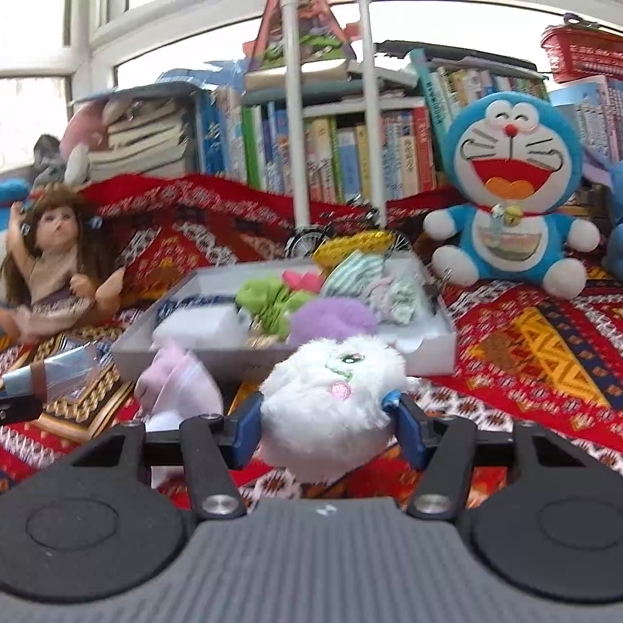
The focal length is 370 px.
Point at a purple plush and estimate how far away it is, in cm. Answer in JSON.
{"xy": [332, 318], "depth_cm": 29.8}
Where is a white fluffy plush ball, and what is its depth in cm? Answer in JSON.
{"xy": [332, 392], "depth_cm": 13.1}
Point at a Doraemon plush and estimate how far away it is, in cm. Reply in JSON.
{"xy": [508, 196], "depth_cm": 35.5}
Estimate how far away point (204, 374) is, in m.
0.240
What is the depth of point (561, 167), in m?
0.310
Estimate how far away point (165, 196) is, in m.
0.472
